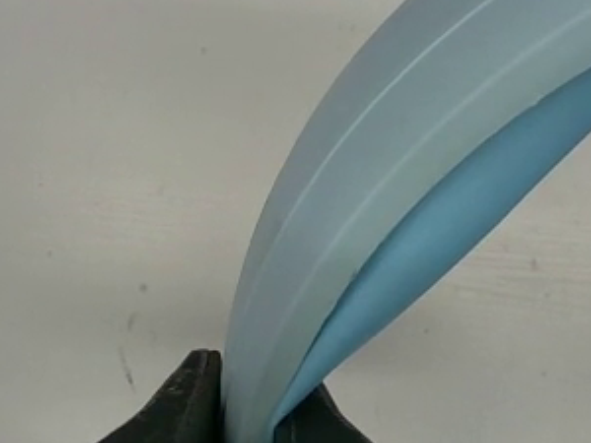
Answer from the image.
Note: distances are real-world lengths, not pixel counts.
dist the spot at [304, 176] to the spot at [71, 134]: 38.7 centimeters
the spot at [359, 215] depth (from camera): 10.3 centimeters
the spot at [69, 392]/the spot at [276, 361] farther from lens: the spot at [69, 392]
camera-nearest of the spot at [398, 323] and the spot at [304, 176]: the spot at [304, 176]
the spot at [71, 134] depth from viewpoint: 48.1 centimeters
